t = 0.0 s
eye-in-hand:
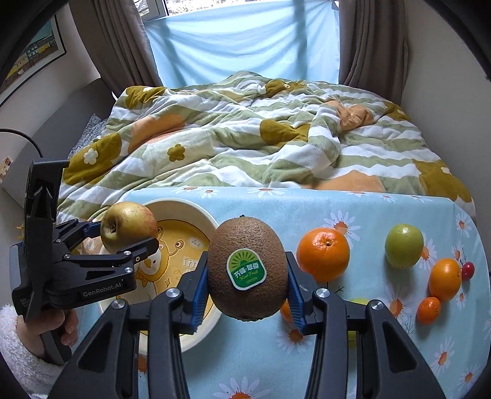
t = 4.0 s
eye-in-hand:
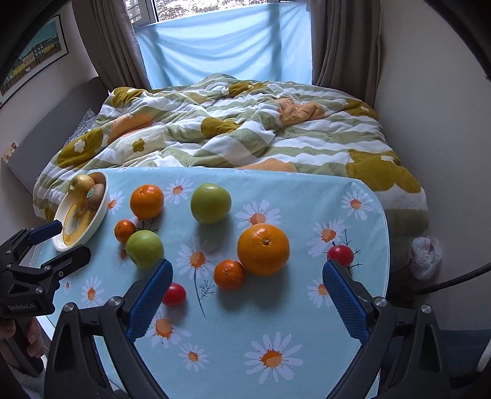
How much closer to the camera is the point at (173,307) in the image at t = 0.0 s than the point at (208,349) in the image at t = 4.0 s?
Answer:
9.9 cm
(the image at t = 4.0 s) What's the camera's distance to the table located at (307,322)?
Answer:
about 17.7 cm
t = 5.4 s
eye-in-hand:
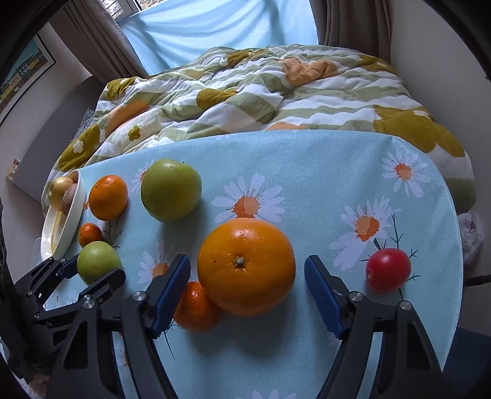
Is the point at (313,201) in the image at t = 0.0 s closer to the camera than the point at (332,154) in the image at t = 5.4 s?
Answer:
nope
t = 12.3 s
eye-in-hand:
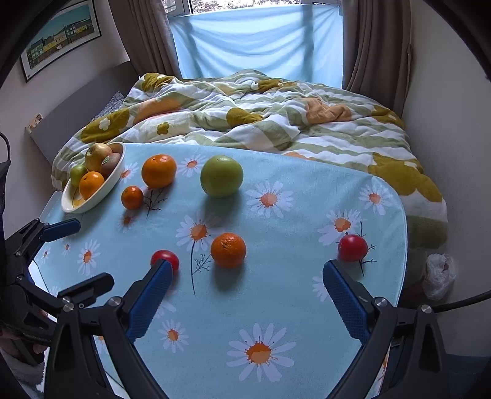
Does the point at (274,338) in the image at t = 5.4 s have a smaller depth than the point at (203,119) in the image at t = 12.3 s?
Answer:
yep
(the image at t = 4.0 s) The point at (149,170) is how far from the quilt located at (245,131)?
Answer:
about 34.5 cm
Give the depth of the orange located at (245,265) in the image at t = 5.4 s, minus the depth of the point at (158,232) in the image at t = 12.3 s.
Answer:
-14.4 cm
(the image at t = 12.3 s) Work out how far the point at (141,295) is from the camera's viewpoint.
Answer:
about 7.3 cm
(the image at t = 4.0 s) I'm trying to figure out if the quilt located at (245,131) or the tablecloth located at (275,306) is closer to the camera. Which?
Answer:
the tablecloth
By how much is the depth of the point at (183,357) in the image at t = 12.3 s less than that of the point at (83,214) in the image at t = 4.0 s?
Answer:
15.5 cm
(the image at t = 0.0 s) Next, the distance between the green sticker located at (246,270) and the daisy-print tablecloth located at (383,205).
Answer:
about 24.7 cm
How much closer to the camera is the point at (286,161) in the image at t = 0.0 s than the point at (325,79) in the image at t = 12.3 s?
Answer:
59.3 cm
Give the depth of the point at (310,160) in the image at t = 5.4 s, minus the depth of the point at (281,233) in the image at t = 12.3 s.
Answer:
-5.2 cm
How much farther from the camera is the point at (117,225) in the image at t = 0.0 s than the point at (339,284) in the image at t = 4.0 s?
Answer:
7.7 cm
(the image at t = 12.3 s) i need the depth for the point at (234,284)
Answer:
about 18.4 cm
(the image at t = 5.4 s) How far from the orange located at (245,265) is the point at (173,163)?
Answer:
about 9.9 cm
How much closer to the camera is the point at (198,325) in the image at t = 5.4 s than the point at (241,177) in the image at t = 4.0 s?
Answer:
20.5 cm
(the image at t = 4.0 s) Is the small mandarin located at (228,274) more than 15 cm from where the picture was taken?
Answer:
yep
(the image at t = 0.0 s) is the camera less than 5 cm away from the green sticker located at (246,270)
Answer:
nope
